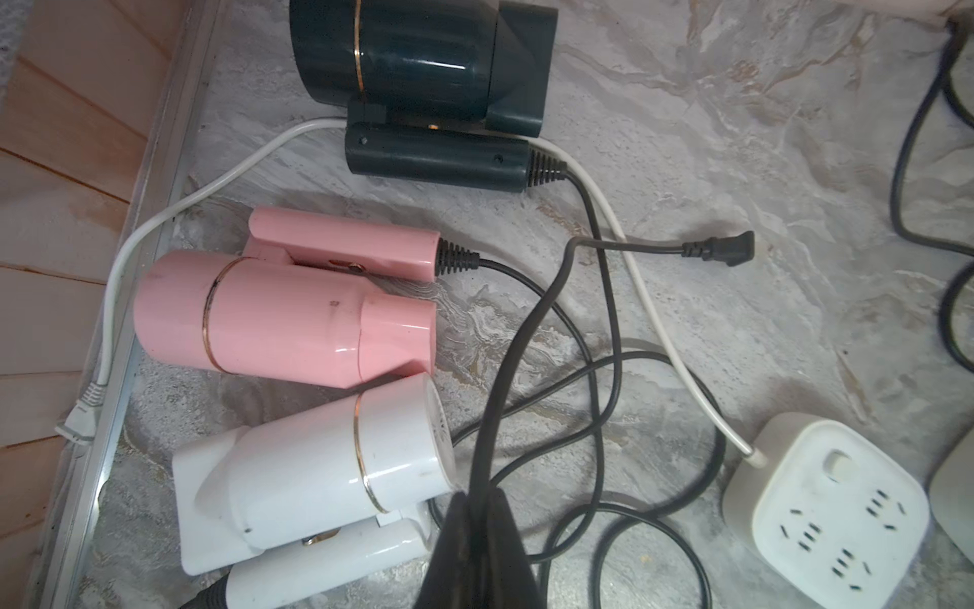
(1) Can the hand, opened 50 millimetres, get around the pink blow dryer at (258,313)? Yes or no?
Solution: No.
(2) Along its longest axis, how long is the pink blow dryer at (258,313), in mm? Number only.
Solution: 153
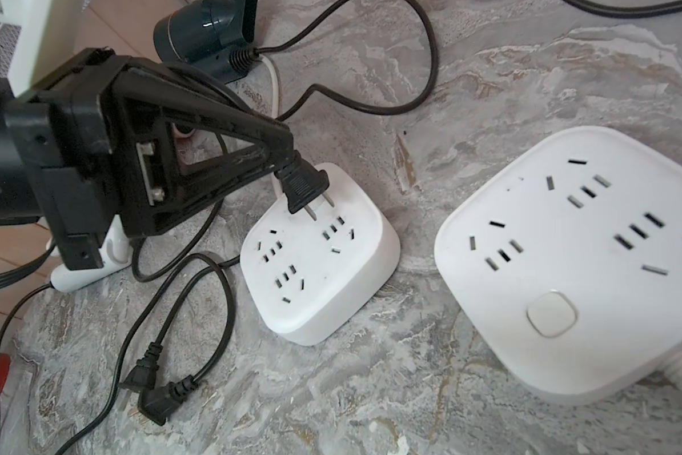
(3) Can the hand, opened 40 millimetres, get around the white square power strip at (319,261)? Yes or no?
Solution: No.
